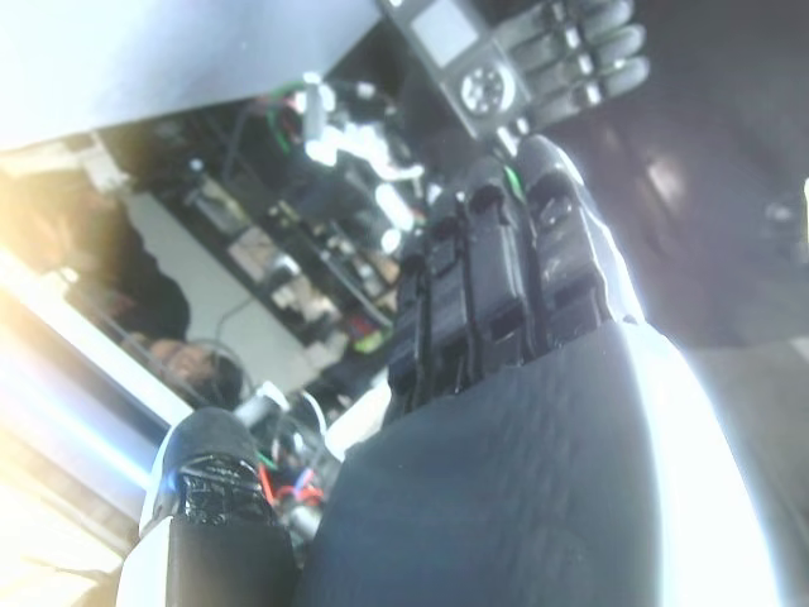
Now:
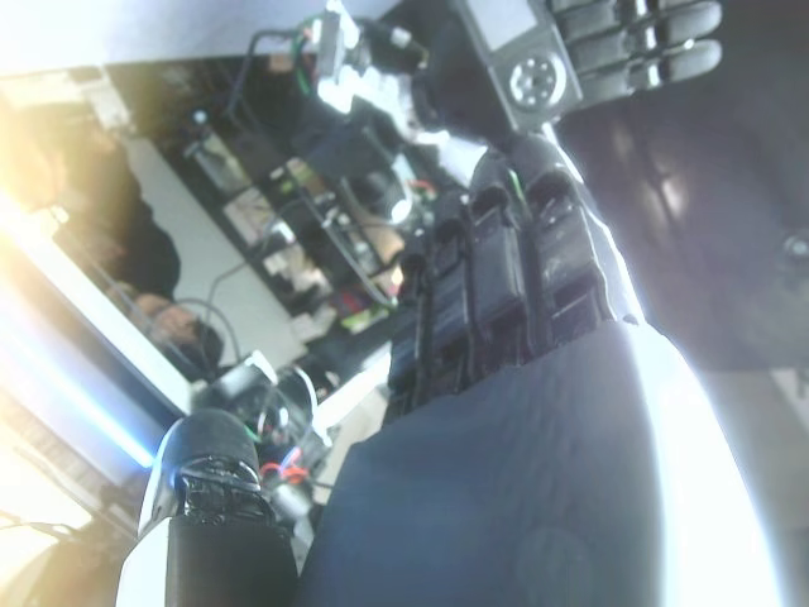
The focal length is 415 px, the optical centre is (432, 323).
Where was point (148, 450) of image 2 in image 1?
hidden
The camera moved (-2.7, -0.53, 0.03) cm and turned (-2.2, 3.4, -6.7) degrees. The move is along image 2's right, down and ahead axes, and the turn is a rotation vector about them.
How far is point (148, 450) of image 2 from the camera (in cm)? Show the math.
Match in image 1: hidden, so can't triangulate
Estimated depth ≈ 43.6 cm
